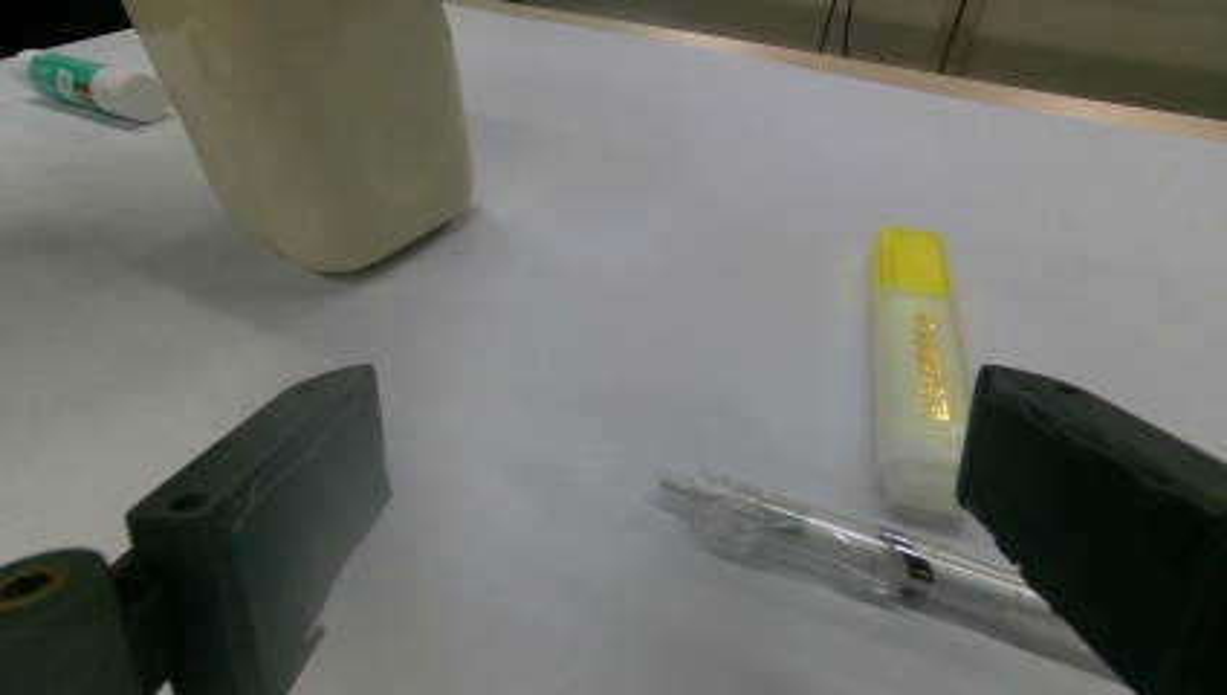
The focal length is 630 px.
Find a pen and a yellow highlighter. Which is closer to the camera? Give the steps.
Pen: at (756, 525), depth ≈ 14.8 cm
Yellow highlighter: at (918, 360), depth ≈ 17.7 cm
Depths: 14.8 < 17.7
Answer: pen
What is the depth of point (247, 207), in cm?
22.3
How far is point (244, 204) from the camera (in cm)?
22.4
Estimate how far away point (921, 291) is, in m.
0.202
